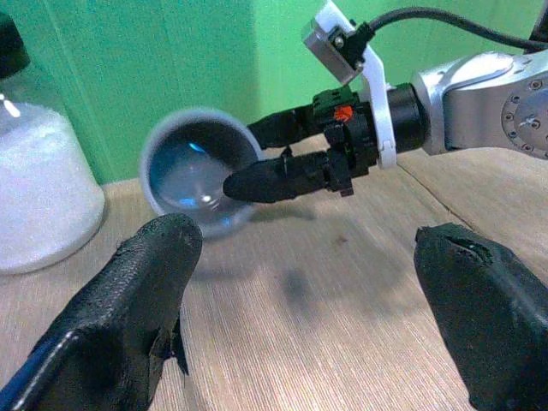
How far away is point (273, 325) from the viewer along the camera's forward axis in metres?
0.227

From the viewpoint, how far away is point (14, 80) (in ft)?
0.697

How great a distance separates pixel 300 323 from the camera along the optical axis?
227 mm

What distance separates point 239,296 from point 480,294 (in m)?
0.190

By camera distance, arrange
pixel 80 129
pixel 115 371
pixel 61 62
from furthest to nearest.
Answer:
1. pixel 80 129
2. pixel 61 62
3. pixel 115 371

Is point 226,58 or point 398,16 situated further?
point 226,58

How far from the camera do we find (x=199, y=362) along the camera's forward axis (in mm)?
209

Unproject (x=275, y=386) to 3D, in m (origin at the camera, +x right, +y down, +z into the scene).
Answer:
(-0.001, 0.104, 0.198)

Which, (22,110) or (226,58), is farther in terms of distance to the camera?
(226,58)

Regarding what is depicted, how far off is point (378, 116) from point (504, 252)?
0.153 meters

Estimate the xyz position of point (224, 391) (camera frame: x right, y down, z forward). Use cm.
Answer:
(-3.0, 10.6, 19.6)

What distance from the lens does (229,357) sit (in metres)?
0.211

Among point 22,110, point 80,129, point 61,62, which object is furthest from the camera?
point 80,129

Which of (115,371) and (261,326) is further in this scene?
(261,326)

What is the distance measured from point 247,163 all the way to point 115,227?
12.9 cm

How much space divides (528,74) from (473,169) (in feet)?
0.567

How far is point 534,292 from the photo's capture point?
65 millimetres

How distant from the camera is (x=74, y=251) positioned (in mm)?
272

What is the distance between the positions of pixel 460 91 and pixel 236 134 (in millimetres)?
149

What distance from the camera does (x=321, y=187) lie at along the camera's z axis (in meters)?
0.229

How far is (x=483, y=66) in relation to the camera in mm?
206

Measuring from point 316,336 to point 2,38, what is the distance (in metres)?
0.254

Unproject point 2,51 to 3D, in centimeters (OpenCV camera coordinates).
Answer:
(-15.6, -8.7, 19.6)
